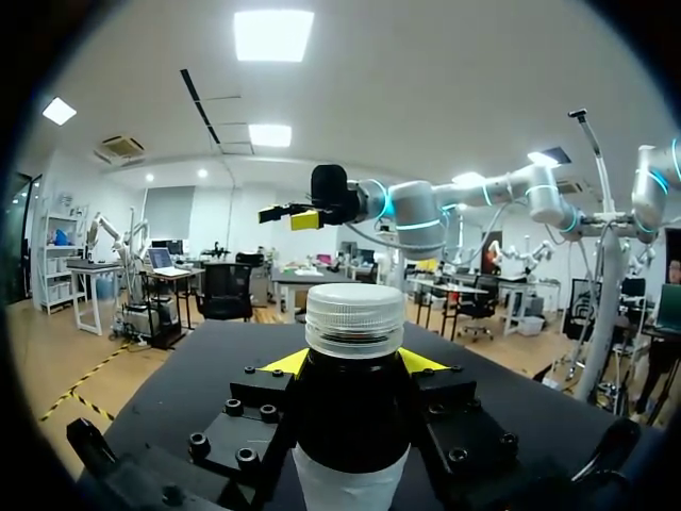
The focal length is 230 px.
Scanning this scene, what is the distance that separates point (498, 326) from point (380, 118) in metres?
3.702

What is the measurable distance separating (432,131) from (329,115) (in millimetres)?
1044

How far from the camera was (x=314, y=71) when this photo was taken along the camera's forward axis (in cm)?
117.9

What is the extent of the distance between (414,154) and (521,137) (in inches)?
53.66

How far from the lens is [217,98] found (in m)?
1.298

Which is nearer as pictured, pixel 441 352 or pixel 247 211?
pixel 441 352

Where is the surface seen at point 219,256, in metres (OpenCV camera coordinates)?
(-1.868, -0.090, 2.929)

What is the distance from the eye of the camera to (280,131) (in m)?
1.917

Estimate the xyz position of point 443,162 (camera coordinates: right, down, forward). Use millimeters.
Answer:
(1257, -1313, 2571)

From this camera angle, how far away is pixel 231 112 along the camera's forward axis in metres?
1.544

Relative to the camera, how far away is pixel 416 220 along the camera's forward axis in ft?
1.402

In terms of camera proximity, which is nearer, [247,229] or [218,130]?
[218,130]

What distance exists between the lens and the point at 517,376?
32.1 cm

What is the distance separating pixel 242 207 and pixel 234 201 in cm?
20.4

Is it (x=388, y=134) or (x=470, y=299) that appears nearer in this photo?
(x=388, y=134)

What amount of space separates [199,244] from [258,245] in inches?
41.93

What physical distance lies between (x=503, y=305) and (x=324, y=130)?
16.853 ft

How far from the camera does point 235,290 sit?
165.5 centimetres

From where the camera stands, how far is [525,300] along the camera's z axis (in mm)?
3039

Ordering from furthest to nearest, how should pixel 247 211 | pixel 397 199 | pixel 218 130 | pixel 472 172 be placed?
pixel 247 211 → pixel 472 172 → pixel 218 130 → pixel 397 199

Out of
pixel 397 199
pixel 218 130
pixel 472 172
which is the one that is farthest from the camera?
pixel 472 172

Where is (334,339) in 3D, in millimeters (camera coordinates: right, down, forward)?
(-5, 27, 77)

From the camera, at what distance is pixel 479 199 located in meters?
0.599
